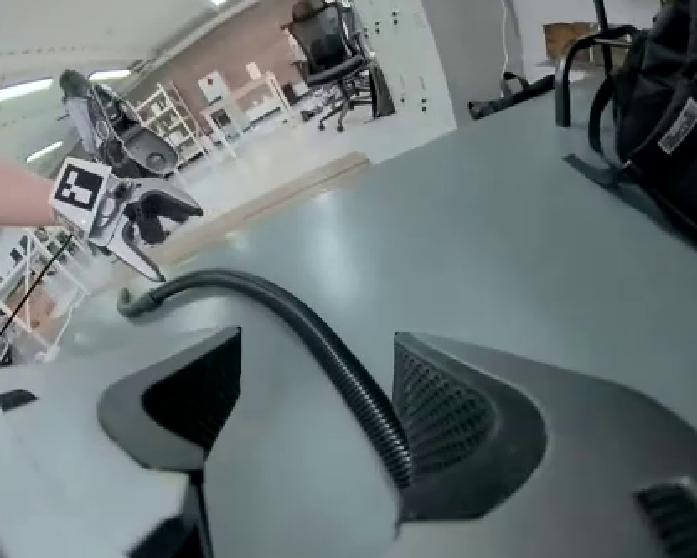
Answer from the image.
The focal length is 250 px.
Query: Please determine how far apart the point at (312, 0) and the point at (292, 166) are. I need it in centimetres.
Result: approximately 163.2 cm
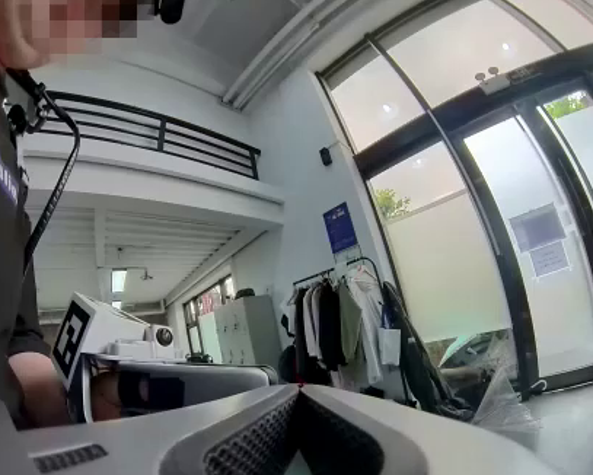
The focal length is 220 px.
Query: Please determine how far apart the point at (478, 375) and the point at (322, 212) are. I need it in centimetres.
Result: approximately 228.1 cm
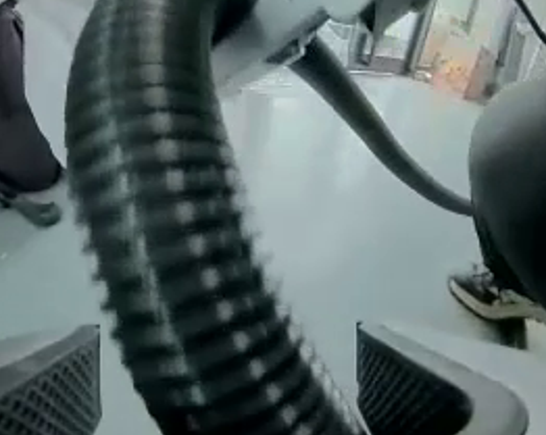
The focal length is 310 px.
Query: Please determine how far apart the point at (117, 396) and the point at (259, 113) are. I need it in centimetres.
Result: approximately 106.6 cm
